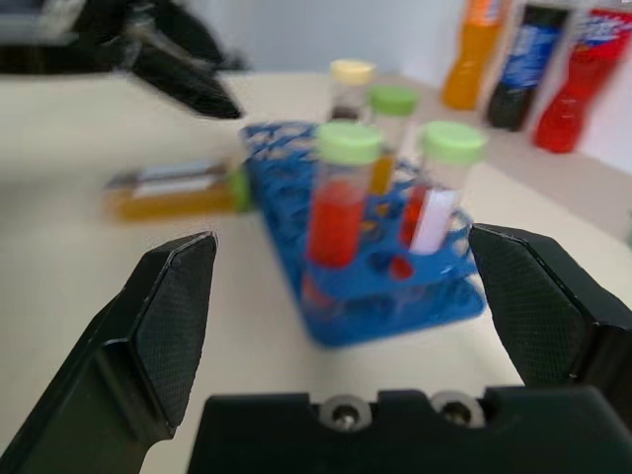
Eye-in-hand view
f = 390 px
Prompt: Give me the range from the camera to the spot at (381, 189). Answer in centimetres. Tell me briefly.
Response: The spot at (381, 189) is at a depth of 29.3 centimetres.

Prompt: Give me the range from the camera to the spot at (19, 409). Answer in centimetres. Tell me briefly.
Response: The spot at (19, 409) is at a depth of 17.7 centimetres.

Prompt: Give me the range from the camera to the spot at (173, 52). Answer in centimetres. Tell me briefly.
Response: The spot at (173, 52) is at a depth of 21.9 centimetres.

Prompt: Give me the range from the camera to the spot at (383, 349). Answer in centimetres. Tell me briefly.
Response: The spot at (383, 349) is at a depth of 23.3 centimetres.

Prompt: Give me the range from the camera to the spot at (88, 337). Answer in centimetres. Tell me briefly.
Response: The spot at (88, 337) is at a depth of 6.0 centimetres.

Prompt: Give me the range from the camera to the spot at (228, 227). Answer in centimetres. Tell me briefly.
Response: The spot at (228, 227) is at a depth of 31.6 centimetres.

